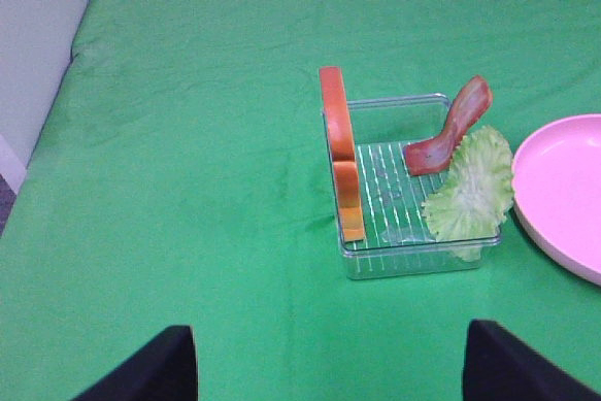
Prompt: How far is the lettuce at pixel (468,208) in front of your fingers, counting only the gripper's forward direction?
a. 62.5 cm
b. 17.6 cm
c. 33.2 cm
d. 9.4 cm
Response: c

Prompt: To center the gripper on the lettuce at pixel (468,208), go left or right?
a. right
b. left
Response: a

